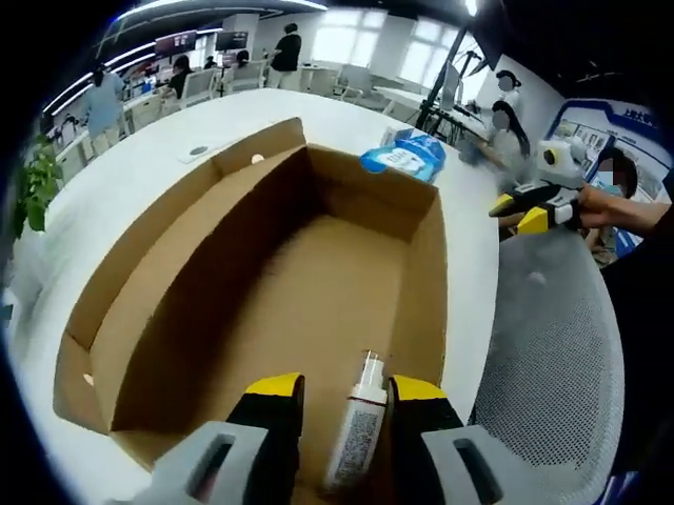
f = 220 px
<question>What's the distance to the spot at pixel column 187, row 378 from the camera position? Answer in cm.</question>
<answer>12.2 cm.</answer>
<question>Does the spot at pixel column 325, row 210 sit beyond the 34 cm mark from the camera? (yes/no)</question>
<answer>No.</answer>
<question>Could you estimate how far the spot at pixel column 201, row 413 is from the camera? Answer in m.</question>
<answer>0.123 m.</answer>
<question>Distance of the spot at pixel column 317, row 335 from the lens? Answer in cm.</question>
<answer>18.8 cm.</answer>
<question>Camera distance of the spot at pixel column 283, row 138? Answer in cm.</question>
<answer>21.5 cm.</answer>
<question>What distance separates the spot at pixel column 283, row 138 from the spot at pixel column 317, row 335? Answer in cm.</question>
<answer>21.8 cm.</answer>
